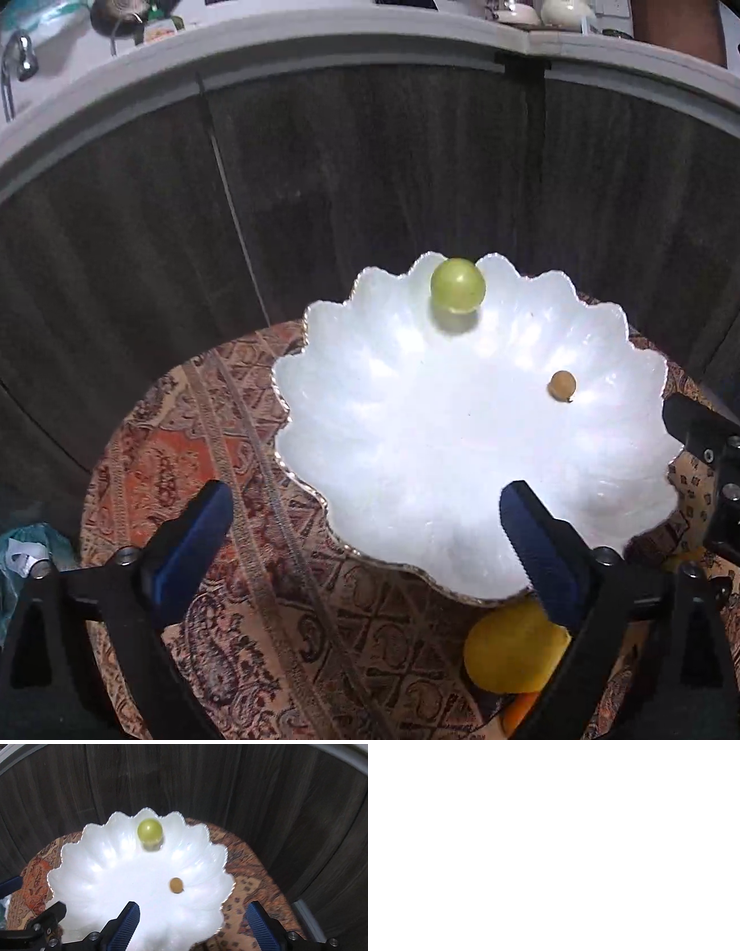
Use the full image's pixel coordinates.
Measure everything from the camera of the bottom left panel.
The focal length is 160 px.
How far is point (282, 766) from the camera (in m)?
0.275
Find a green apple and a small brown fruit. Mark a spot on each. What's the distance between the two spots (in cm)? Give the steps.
Green apple: at (149, 831), depth ≈ 26.5 cm
Small brown fruit: at (176, 884), depth ≈ 24.6 cm
Offset across the image ≈ 10.0 cm
Depth offset = 26.5 − 24.6 = 1.9 cm
Straight-line distance = √(offset across the image² + depth offset²) = √(10.0² + 1.9²) = 10.2 cm
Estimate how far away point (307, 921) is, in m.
0.289
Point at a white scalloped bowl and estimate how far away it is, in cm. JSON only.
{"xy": [92, 878], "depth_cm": 24.3}
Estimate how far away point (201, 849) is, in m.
0.270
